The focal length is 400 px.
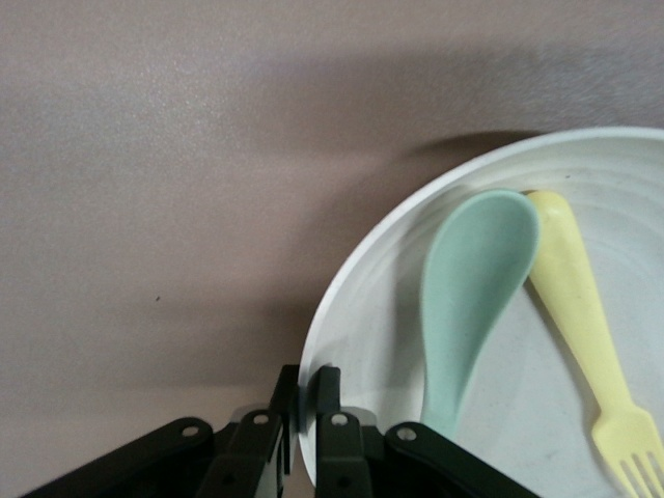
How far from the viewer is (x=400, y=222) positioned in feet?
0.481

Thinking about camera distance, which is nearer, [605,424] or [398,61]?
[398,61]

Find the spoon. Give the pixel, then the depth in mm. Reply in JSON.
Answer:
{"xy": [472, 280], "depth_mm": 149}

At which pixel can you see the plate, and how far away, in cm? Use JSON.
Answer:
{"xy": [372, 321], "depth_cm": 16.3}

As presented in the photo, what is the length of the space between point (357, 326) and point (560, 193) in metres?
0.090

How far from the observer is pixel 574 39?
0.441ft

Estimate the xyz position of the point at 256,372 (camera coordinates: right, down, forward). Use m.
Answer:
(-0.035, 0.053, 0.178)

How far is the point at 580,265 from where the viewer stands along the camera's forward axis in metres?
0.152

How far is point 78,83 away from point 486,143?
146 mm

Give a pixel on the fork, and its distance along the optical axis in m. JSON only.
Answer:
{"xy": [580, 301], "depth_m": 0.158}

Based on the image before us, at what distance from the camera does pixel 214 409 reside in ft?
0.605

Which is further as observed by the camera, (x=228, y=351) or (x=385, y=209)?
(x=228, y=351)

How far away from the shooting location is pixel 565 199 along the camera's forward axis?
0.144 metres

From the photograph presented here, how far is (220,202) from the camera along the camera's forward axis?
0.502 ft

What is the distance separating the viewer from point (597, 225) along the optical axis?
15.1 cm

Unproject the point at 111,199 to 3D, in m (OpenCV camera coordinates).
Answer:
(-0.085, -0.020, 0.152)

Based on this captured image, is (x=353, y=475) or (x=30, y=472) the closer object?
(x=353, y=475)

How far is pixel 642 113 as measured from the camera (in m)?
0.142

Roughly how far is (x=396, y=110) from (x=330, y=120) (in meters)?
0.024

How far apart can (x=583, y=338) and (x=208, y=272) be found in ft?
0.513
